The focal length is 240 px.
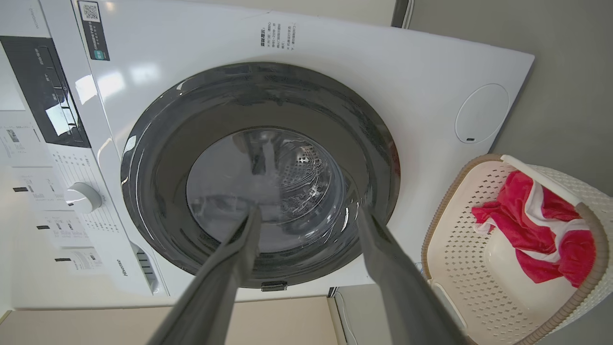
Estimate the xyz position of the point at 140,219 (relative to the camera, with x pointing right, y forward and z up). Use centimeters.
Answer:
(-28.9, 40.4, -7.8)

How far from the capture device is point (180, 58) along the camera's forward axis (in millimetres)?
316

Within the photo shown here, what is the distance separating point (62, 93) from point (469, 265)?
30.40 inches

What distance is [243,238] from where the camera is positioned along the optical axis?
8.6 cm

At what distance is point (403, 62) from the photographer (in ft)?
1.124

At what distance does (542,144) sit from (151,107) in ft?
2.019

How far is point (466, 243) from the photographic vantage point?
47.8 cm

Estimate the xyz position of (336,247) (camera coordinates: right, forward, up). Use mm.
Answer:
(67, 518, -159)

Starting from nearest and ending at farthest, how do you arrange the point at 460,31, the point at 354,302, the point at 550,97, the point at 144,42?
the point at 144,42 → the point at 550,97 → the point at 460,31 → the point at 354,302

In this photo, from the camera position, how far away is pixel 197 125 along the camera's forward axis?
0.333 metres

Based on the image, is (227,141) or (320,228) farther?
(320,228)

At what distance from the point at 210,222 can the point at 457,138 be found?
19.73 inches

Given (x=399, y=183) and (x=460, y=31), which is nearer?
(x=399, y=183)

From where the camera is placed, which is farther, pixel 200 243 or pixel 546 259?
pixel 200 243

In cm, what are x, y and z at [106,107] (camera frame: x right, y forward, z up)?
(-29.9, 34.1, 10.2)

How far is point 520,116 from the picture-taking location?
1.380 ft

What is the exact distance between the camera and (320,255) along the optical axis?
1.732 feet

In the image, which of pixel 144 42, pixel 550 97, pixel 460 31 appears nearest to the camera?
pixel 144 42

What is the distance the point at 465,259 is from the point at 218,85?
0.561 meters

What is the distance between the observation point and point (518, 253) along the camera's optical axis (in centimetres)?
36.6

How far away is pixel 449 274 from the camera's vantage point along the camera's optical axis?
467 millimetres

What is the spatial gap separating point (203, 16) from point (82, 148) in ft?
0.964

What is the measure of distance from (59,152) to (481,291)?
0.792 metres
